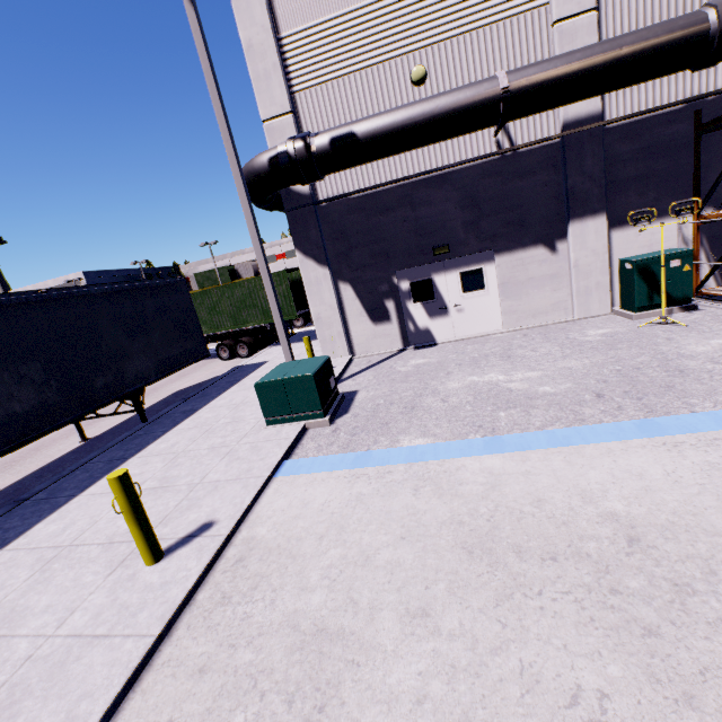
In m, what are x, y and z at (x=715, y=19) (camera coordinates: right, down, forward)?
(7.31, -7.03, 7.44)

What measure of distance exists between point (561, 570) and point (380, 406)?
485 cm

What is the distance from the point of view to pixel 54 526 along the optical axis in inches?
221

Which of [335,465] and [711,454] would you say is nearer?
[711,454]

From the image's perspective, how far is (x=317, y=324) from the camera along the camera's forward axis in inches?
478

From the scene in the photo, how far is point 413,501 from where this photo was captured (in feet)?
14.6

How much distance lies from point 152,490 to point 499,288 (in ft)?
33.5

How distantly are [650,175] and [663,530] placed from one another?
1038cm

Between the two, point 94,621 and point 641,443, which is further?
point 641,443

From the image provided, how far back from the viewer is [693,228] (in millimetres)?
9797

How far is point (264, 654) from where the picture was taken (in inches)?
118

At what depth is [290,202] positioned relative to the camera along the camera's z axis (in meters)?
11.2

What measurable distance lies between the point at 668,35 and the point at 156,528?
13.4 metres

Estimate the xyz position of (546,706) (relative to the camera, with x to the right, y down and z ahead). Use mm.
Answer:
(1172, 2183, 2279)

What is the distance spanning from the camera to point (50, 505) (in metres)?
6.33

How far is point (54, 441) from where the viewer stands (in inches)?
438

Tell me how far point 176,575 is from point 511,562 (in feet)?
11.6

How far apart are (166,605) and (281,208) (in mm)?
12055

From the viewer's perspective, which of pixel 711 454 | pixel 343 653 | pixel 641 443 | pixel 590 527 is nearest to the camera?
pixel 343 653

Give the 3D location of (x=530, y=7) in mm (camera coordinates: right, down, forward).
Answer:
(4273, -8901, 9086)

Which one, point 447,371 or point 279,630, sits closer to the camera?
point 279,630

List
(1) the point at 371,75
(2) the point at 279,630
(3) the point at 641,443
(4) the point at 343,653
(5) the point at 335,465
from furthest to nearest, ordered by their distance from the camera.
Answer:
(1) the point at 371,75
(5) the point at 335,465
(3) the point at 641,443
(2) the point at 279,630
(4) the point at 343,653

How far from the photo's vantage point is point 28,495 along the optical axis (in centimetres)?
689
